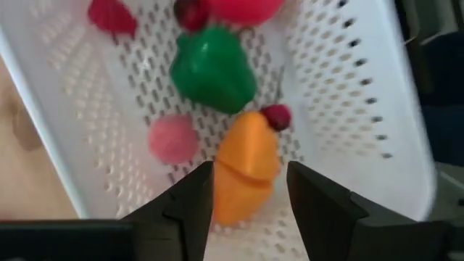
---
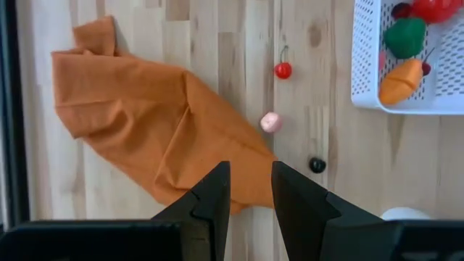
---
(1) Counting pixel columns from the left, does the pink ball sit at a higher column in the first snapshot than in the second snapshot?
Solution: no
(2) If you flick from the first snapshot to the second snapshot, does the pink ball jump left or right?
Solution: right
